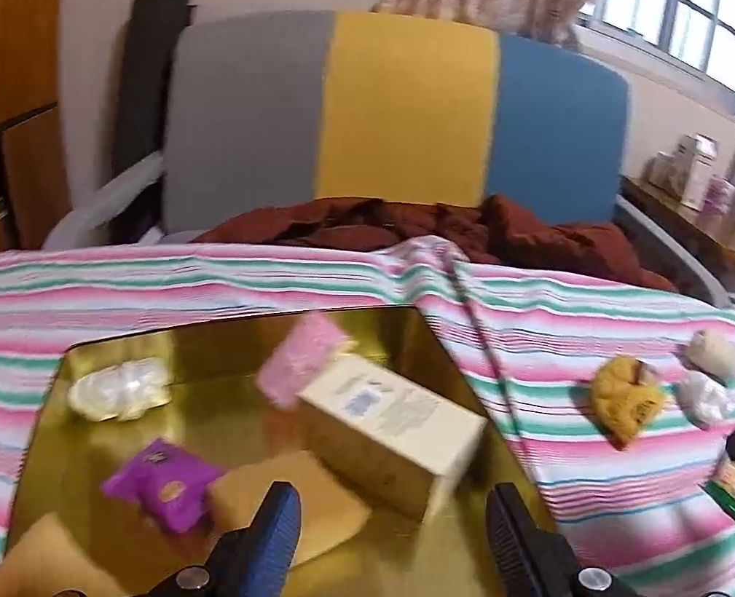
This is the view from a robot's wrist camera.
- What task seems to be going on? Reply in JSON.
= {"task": "moving small items into or out of a gold-coloured tray"}
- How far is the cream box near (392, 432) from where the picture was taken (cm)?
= 23.9
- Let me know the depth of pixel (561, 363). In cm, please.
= 39.7
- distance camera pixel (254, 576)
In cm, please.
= 7.5
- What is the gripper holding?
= Nothing, it seems; the jaws are open
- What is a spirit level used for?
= A spirit level is used to check whether a surface is perfectly horizontal or vertical.
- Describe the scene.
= A gold-coloured tray holding a cream box and several small packets or wrapped items sits on a striped cloth. More small items lie on the cloth to the right. Behind is a chair with a grey, yellow and blue back and a dark red-brown cloth on its seat.
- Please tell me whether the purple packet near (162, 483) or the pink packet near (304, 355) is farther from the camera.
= pink packet
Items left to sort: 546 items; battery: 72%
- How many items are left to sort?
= There are 546 items left to sort.
